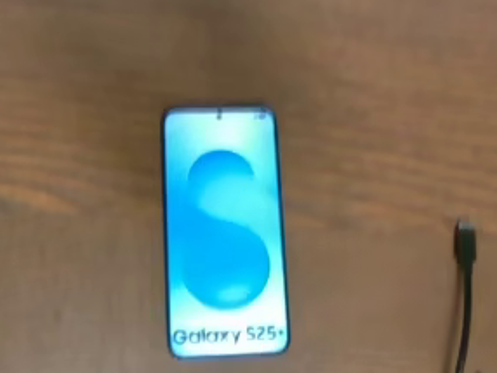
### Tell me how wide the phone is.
0.073 metres

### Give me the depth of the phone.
0.361 metres

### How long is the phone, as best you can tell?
0.157 metres

